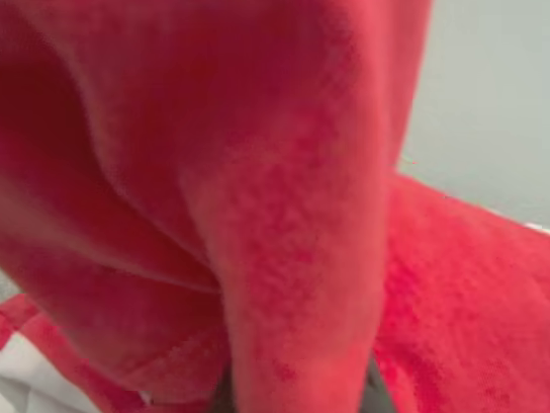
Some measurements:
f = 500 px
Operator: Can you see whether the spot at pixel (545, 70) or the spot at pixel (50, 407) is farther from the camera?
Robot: spot at pixel (545, 70)
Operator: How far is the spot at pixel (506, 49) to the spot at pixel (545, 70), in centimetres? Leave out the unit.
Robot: 10.6
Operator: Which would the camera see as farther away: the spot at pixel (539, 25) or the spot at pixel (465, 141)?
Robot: spot at pixel (465, 141)
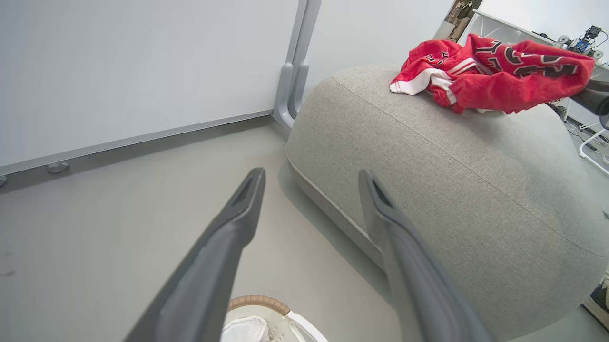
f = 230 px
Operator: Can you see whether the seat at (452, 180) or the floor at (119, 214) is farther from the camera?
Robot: floor
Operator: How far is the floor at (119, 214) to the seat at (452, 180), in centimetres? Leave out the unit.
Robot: 60.6
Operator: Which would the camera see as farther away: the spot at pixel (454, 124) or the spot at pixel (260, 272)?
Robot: spot at pixel (260, 272)
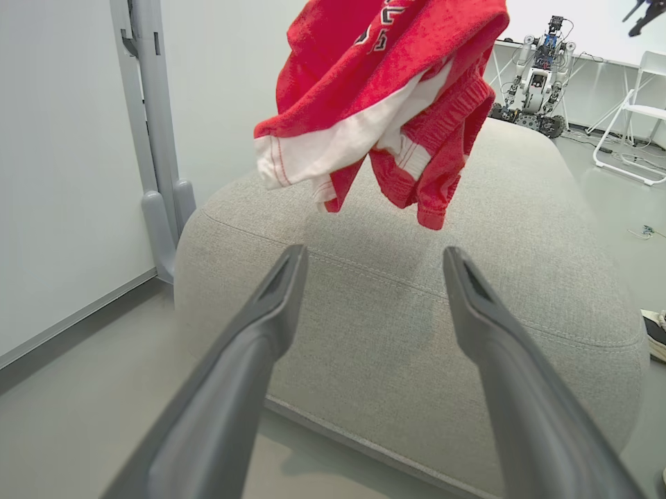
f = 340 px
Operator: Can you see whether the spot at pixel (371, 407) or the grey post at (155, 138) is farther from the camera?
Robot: grey post at (155, 138)
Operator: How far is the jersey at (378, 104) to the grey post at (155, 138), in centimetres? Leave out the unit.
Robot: 55.6
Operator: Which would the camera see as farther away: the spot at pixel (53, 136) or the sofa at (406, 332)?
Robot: spot at pixel (53, 136)
